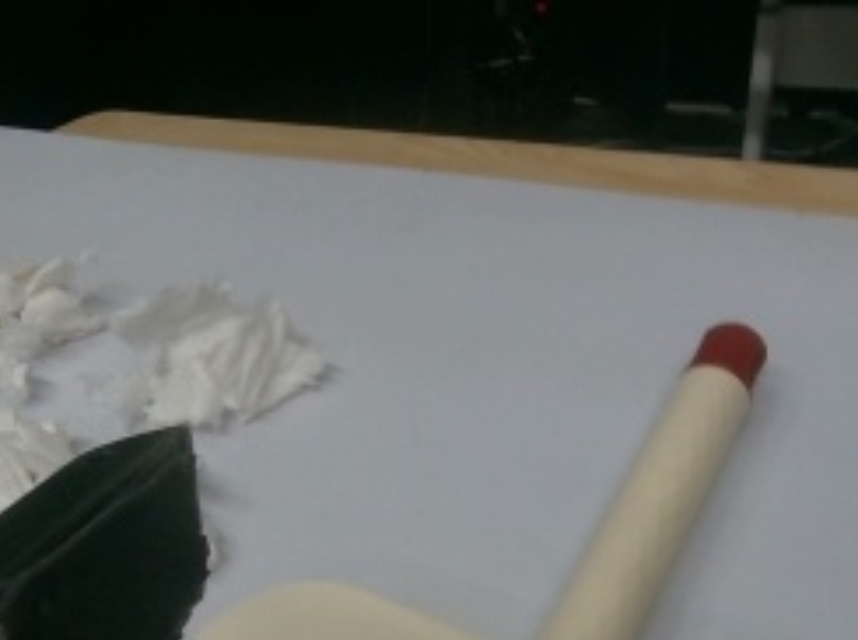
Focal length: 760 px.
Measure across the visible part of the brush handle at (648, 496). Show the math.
True span: about 2.1 cm
Opposite edges: (625, 484), (693, 521)
Apparent span = sqrt((693 - 625)^2 + (521 - 484)^2) = 77 px
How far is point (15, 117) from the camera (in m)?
0.91
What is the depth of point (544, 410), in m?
0.26
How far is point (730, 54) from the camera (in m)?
1.72
